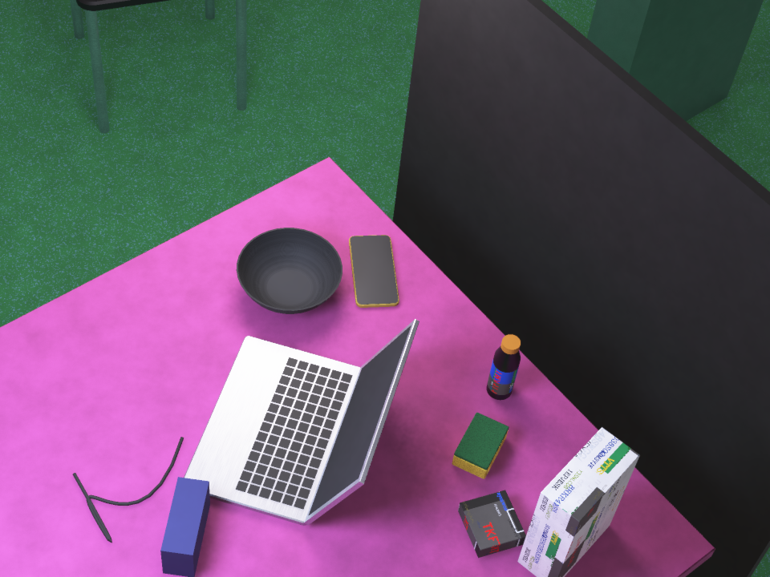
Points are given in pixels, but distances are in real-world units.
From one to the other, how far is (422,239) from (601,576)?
97.4 centimetres

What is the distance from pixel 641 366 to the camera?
97.96 inches

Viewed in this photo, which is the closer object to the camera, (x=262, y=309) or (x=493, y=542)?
(x=493, y=542)

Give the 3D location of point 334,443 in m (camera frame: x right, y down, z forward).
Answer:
(-0.081, 0.247, 2.241)

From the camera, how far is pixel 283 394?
2.295 meters

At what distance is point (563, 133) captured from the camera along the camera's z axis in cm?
235.0

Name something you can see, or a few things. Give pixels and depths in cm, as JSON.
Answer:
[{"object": "bowl", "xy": [289, 270], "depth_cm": 246.3}, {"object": "phone", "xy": [373, 271], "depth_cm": 247.1}]

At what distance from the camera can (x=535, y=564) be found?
2124 millimetres

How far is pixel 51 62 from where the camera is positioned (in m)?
3.941

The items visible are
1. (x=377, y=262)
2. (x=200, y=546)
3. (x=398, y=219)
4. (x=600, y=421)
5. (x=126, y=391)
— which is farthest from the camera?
(x=398, y=219)

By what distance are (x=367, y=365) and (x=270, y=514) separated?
0.982 ft

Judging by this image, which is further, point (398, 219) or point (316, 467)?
point (398, 219)

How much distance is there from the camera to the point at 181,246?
2.483 meters

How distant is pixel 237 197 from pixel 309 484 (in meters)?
1.614

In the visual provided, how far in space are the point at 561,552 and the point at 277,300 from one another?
0.682 meters

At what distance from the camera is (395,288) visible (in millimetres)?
2451

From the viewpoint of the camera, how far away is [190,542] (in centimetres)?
205.4

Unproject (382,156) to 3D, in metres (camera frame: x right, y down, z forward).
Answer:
(-0.008, -0.358, 3.822)
